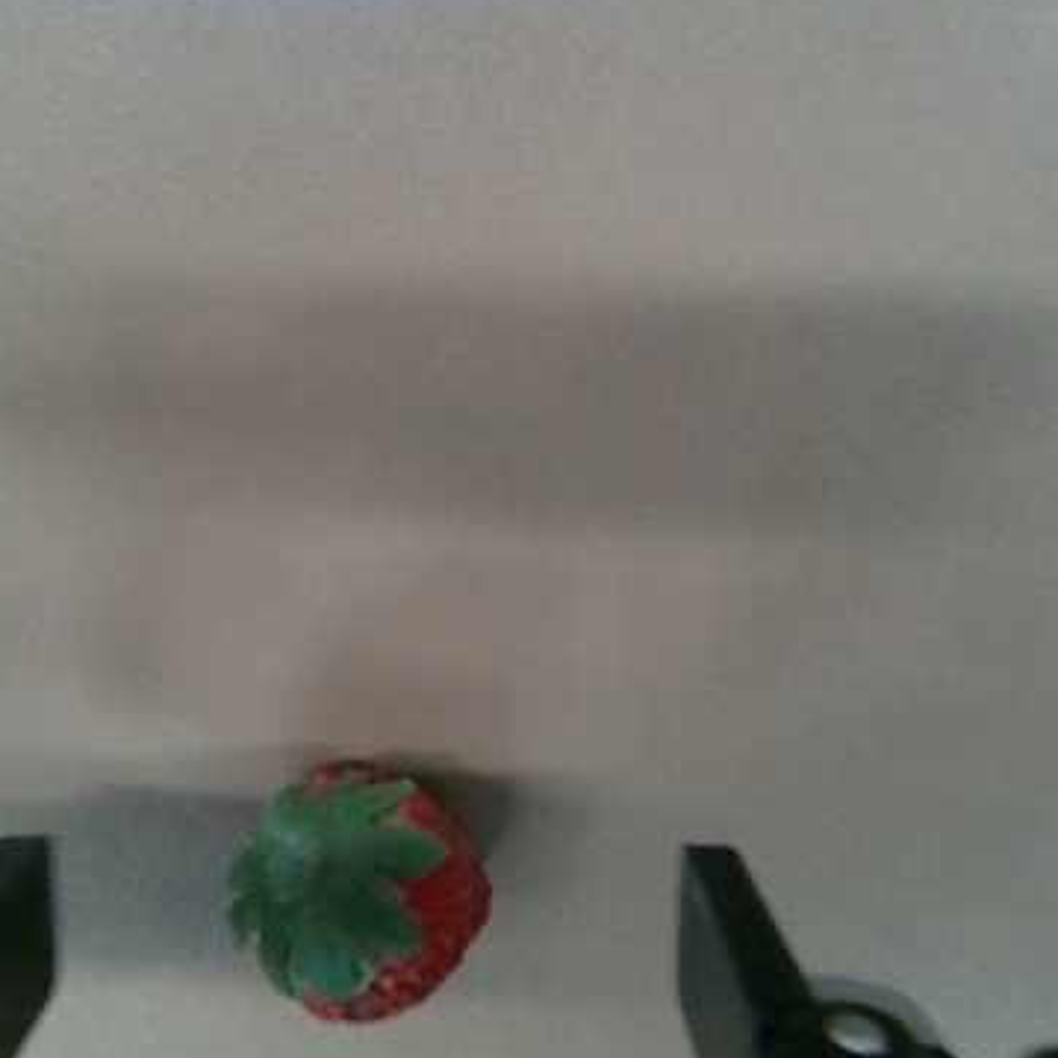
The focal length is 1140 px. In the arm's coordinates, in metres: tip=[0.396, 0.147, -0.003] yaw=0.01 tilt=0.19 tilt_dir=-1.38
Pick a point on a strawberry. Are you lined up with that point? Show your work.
Strawberry: at (358, 888)
Going straight down, the gripper lands at: (377, 873)
Error right in the image ~ -0.002 m
Error up in the image ~ 0.012 m
Image right, in the arm's axes = (cos(yaw), sin(yaw)) = (cos(0.01), sin(0.01)) = (1.000, 0.010)
Image up, in the arm's axes = (-sin(yaw), cos(yaw)) = (-0.010, 1.000)
Move = error right * image right + error up * image up = -0.002 * (1.000, 0.010) + 0.012 * (-0.010, 1.000) = (-0.002, 0.012) m
Target = tip + move = (0.396, 0.147) + (-0.002, 0.012) = (0.394, 0.159) m
Length of the move = sqrt((-0.002)**2 + 0.012**2) = 0.012 m
Lined up (within 0.02 m)? 0.012 < 0.02, so yes
